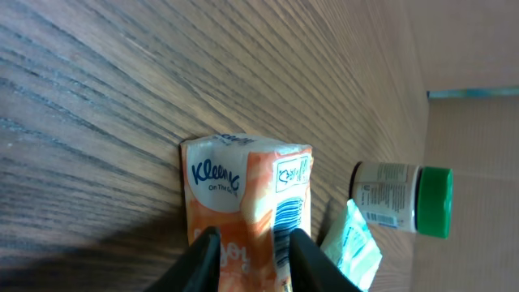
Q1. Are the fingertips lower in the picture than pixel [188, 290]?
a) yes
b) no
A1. b)

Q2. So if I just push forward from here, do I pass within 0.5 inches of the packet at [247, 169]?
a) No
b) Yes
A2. a)

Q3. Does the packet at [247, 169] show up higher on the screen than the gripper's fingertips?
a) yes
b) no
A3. a)

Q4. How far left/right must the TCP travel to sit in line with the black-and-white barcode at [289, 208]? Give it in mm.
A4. 11 millimetres to the right.

